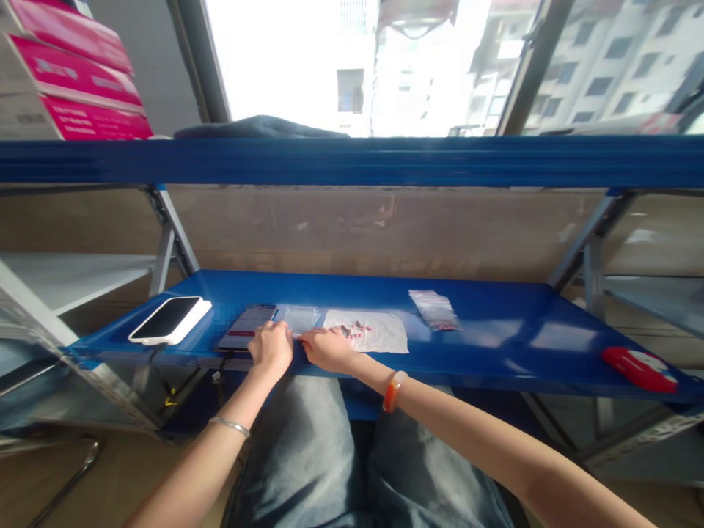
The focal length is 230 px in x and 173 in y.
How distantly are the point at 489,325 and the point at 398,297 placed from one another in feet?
1.118

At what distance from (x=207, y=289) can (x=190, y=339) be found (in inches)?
10.31

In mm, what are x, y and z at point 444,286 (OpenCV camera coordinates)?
(285, 93, 736)

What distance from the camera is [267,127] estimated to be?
0.227 m

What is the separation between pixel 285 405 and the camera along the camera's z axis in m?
0.395

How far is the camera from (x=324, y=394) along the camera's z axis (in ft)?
1.380

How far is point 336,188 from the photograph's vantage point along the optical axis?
766mm

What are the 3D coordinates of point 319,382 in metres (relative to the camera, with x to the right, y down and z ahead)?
(-0.061, 0.296, 0.435)

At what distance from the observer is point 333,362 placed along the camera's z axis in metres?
0.340

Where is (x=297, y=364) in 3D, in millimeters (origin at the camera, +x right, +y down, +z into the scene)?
(-107, 257, 446)

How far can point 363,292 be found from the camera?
0.677 m

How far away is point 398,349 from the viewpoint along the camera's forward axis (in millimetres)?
440

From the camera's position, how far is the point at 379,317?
53.3 centimetres

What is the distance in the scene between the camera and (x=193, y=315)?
477 mm

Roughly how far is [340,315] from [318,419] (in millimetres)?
241
